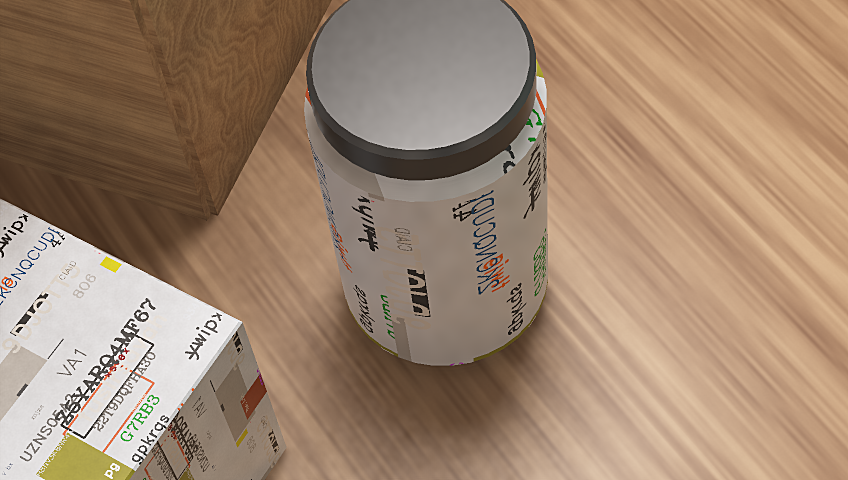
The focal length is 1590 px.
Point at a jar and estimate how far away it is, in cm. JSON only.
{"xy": [432, 172], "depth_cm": 46.7}
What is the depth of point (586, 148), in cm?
61.8
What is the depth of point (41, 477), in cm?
45.8
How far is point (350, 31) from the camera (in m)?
0.485
